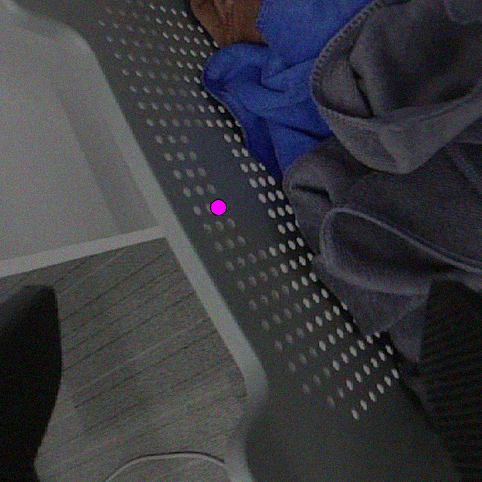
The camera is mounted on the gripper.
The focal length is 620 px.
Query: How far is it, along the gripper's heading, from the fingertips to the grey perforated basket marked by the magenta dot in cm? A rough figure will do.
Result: The grey perforated basket marked by the magenta dot: 18 cm.
